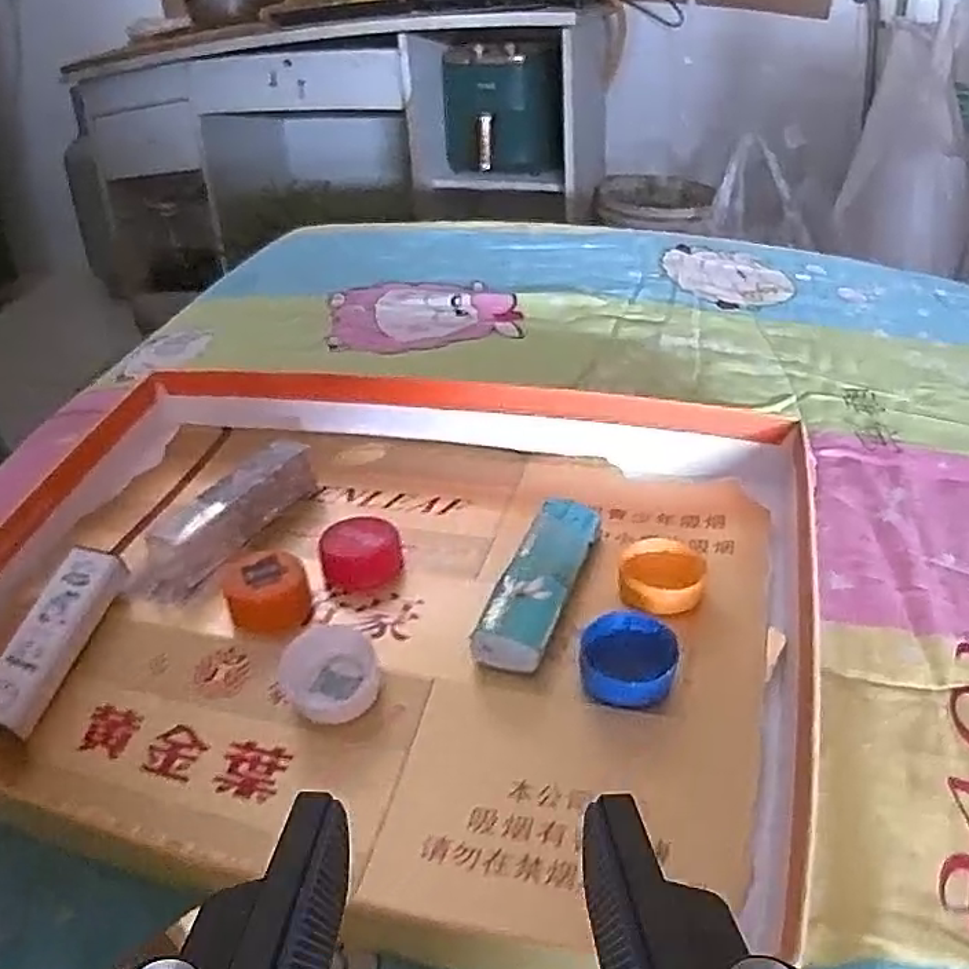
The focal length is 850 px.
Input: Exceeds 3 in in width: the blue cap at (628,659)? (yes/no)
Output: No
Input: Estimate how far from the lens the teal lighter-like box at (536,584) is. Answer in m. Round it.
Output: That's 0.28 m.
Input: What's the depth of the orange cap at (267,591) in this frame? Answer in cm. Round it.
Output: 28 cm.
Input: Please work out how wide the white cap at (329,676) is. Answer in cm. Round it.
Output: I'd say 3 cm.
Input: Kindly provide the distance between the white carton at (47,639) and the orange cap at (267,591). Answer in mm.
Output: Looks like 83 mm.
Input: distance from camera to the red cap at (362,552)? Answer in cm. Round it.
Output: The red cap at (362,552) sits about 30 cm away.
